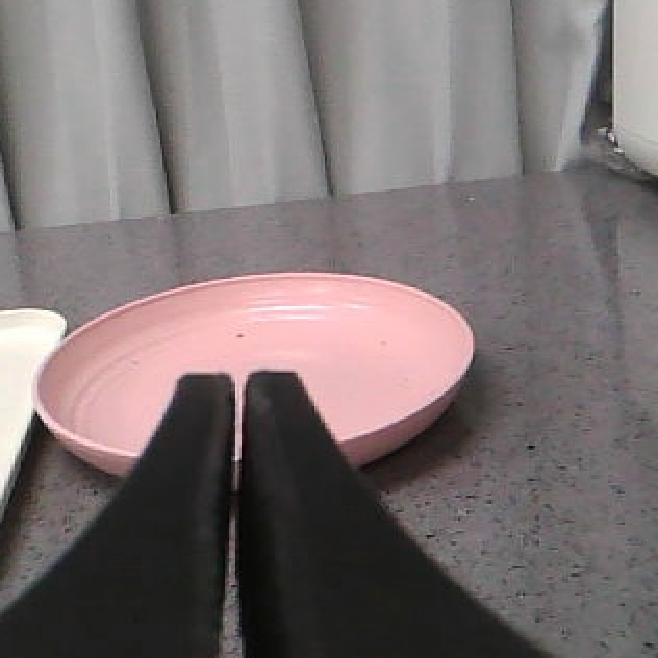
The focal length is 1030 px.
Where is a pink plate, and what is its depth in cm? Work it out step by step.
Location: (377, 348)
Endpoints: (39, 380), (469, 362)
Size in pixels = √((469 − 39)² + (380 − 362)²) = 430 px
True size ≈ 19.4 cm
Depth = focal length × true size ÷ size in pixels = 1030 × 19.4 ÷ 430 = 46.5 cm
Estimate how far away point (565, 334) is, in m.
0.52
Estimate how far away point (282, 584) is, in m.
0.08
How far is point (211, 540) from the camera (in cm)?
8.2
